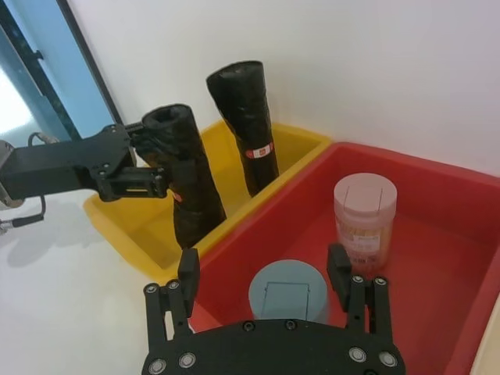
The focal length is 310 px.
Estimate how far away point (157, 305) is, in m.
0.139
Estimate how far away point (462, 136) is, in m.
0.259
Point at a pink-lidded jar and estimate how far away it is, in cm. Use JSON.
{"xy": [365, 197], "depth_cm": 24.3}
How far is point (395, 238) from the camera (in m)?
0.299
